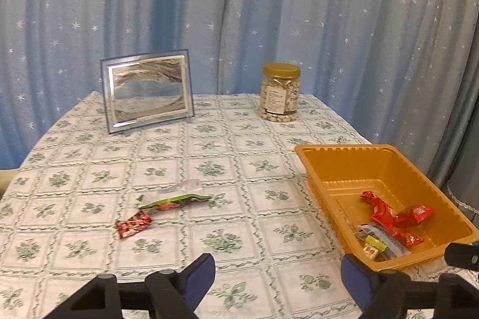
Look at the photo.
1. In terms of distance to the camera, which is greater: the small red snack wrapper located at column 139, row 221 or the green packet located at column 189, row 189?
the green packet
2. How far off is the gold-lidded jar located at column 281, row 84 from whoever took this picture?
65.8 centimetres
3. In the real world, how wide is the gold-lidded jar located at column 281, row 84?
9.6 centimetres
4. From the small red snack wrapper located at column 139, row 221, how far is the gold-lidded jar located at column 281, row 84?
47.4 centimetres
